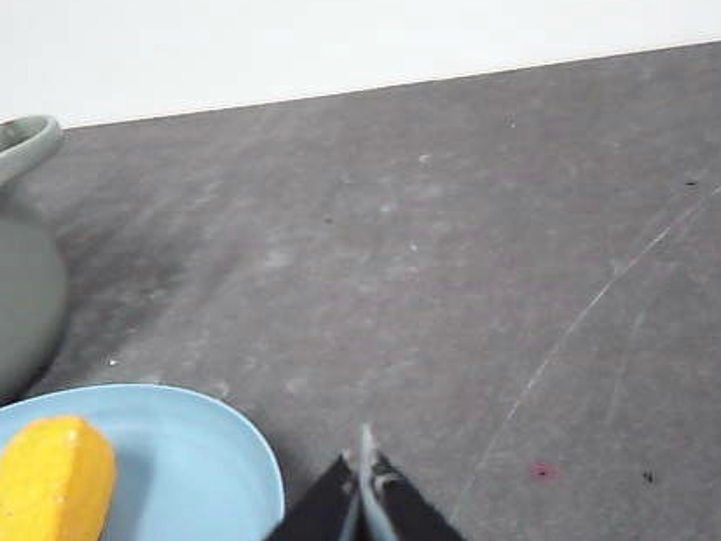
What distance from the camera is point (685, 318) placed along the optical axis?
364 mm

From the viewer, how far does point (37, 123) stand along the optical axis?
394 mm

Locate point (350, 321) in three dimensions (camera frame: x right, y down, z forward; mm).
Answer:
(-6, 27, 416)

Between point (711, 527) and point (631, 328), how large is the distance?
0.121 m

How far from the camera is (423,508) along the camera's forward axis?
0.350ft

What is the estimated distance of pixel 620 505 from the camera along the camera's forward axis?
0.275 metres

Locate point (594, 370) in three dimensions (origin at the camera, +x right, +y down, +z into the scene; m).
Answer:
(0.103, 0.044, 0.344)

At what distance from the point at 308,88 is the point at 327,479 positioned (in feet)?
2.333

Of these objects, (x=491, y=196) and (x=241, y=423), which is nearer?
(x=241, y=423)

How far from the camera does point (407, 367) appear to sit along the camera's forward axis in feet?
1.215

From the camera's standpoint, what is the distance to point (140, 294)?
487 millimetres

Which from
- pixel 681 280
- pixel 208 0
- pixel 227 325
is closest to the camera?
pixel 681 280

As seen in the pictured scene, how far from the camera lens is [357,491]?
11.0 centimetres

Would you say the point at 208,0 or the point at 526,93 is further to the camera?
the point at 208,0

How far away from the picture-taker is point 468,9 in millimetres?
725

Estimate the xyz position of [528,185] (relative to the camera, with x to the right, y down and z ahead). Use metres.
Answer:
(0.111, -0.056, 0.525)

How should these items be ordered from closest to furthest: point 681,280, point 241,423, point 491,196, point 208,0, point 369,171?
point 241,423, point 681,280, point 491,196, point 369,171, point 208,0

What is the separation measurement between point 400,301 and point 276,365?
7.8 centimetres

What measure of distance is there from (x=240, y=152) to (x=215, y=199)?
98 millimetres

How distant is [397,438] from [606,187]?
0.254m

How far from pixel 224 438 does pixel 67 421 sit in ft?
0.202

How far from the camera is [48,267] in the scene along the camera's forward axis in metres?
0.409

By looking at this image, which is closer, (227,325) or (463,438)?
(463,438)
